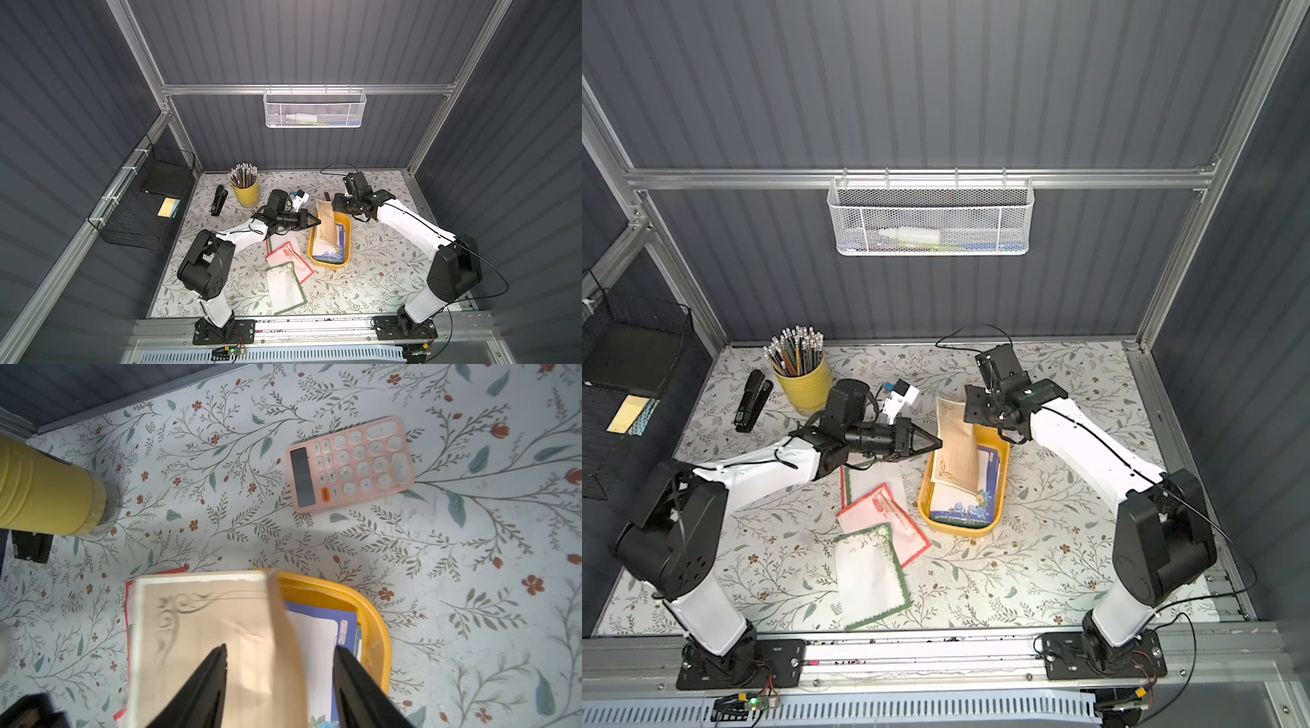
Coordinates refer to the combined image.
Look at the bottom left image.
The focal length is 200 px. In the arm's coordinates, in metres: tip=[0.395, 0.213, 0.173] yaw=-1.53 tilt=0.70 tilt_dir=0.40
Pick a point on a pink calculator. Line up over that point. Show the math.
Pink calculator: at (349, 464)
Going straight down, the gripper lands at: (320, 616)
Gap right in the picture ≈ 0.040 m
Gap up in the picture ≈ 0.168 m
Picture right, in the arm's axes = (cos(yaw), sin(yaw)) = (cos(-1.53), sin(-1.53)) = (0.041, -0.999)
Picture up, in the arm's axes = (-sin(yaw), cos(yaw)) = (0.999, 0.041)
Move = gap right × picture right + gap up × picture up = 0.040 × (0.041, -0.999) + 0.168 × (0.999, 0.041) = (0.169, -0.033) m
New position = tip + move = (0.395, 0.213) + (0.169, -0.033) = (0.564, 0.180) m
Distance to move = √(0.169² + (-0.033)²) = 0.172 m
Lined up to begin with (within 0.02 m)? 0.172 ≥ 0.02, so no
